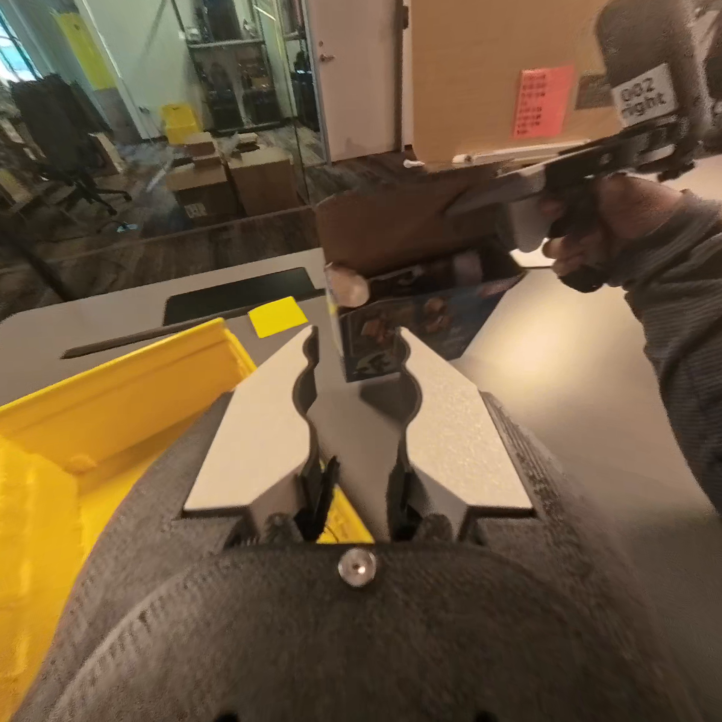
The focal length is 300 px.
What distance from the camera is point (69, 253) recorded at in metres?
2.38

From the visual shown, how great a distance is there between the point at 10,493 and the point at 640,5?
0.57 m

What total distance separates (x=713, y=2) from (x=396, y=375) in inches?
120.19

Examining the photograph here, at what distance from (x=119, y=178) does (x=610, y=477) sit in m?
5.48

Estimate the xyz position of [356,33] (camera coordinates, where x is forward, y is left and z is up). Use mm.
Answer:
(3016, 43, 3259)

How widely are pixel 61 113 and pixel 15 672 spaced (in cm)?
381.3

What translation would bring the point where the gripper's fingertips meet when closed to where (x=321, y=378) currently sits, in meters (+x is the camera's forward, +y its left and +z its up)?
(0.240, 0.051, -0.037)

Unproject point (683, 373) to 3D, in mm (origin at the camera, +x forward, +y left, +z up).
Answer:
(223, -238, -10)

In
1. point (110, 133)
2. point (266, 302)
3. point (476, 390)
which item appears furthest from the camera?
point (110, 133)

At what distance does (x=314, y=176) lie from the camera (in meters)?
3.34

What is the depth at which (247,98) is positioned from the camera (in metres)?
4.51

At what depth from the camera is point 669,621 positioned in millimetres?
214

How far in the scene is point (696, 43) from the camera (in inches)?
7.68

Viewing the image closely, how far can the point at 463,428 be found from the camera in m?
0.08

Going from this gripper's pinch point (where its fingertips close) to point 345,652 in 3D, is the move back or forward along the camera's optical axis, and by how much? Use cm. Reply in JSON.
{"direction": "back", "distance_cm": 11.1}

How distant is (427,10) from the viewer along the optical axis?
1.259 ft

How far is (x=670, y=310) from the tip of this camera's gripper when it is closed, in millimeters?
244

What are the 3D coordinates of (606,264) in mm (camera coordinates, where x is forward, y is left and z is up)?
(253, -205, 80)

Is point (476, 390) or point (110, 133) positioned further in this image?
point (110, 133)

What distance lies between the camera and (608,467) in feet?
0.95

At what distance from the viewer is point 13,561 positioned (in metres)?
0.22

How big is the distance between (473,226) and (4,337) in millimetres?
716

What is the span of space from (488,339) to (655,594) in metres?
0.29

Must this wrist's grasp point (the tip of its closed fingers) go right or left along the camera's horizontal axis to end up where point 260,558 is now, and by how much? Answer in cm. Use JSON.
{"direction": "left", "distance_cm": 1.7}

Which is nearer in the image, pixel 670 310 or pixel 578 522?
pixel 578 522

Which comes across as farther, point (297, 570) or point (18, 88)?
point (18, 88)

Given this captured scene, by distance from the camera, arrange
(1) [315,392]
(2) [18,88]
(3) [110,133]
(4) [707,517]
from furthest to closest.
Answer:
(3) [110,133]
(2) [18,88]
(4) [707,517]
(1) [315,392]
